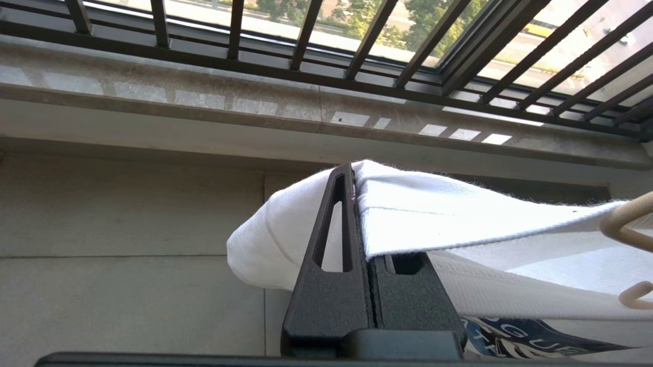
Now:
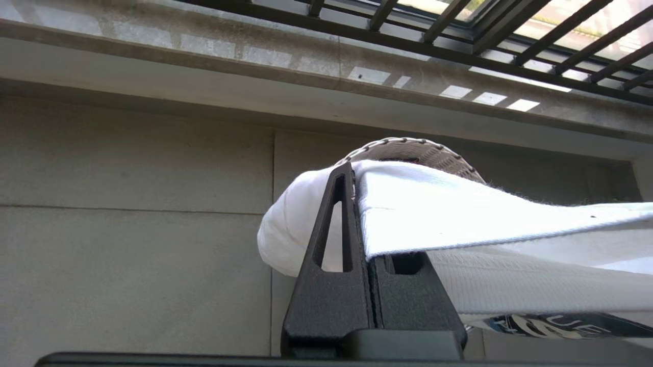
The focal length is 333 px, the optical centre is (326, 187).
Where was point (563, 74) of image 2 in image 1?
[527, 109]
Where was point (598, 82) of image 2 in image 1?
[560, 115]
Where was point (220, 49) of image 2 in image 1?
[210, 101]
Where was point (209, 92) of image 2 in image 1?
[201, 140]
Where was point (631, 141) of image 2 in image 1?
[601, 167]
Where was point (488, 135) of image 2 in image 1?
[467, 168]
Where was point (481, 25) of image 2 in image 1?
[447, 69]
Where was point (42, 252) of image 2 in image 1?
[34, 303]
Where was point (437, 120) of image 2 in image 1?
[417, 156]
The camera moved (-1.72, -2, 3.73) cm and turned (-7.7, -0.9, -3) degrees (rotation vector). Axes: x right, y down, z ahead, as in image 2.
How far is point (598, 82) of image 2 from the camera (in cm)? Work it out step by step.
Same point in image 1: (560, 115)
Lens distortion: small
Without the rotation = (560, 115) rotated by (7.7, 0.9, 3) degrees = (582, 79)
Parallax in x = 582 - 598 = -16 px
Pixels from centre = 582 - 326 = 256 px
Depth = (focal length · move right - pixels from centre · move ahead) / parallax = (333 · (-1.72) - 256 · 3.73) / (-16) = (-572.76 - 954.88) / (-16) = -1527.64 / (-16) = 95.5 cm
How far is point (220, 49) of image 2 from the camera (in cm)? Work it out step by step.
Same point in image 1: (210, 101)
Lens distortion: small
Without the rotation = (210, 101) rotated by (7.7, 0.9, 3) degrees = (217, 46)
Parallax in x = 217 - 220 = -3 px, too small to triangulate
Estimated depth ≈ 64.1 cm
